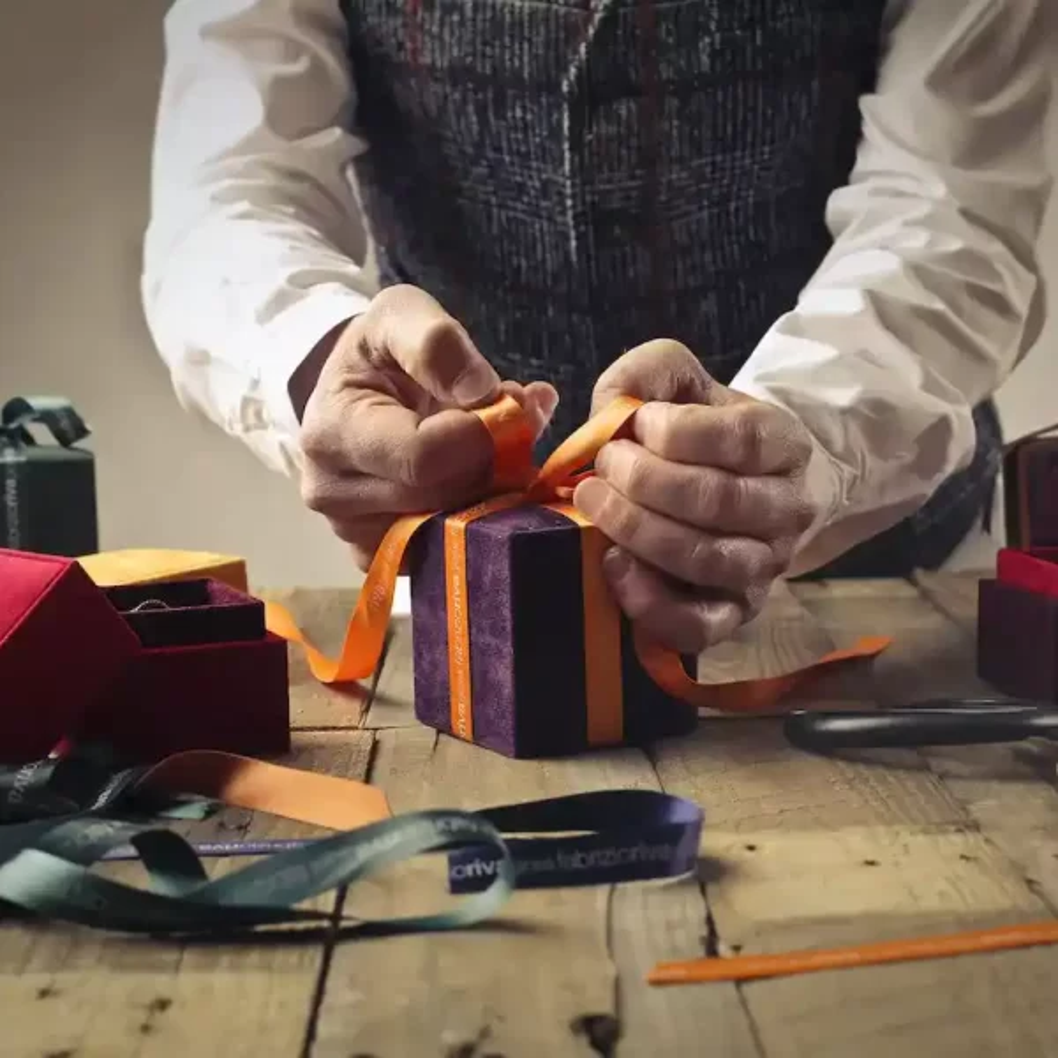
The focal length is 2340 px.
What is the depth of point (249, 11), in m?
1.125
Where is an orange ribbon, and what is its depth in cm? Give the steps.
Pixel: (595, 588)
Opposite edges: (267, 603), (870, 656)
Size in the image = √((870 - 267)² + (656 - 603)²) = 605 px
Physical size ≈ 22.0 cm
Distance = focal length · physical size / size in the image = 2340 · 22.0 / 605 = 85.1 cm
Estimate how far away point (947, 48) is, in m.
1.074
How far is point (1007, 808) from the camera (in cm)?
75.6
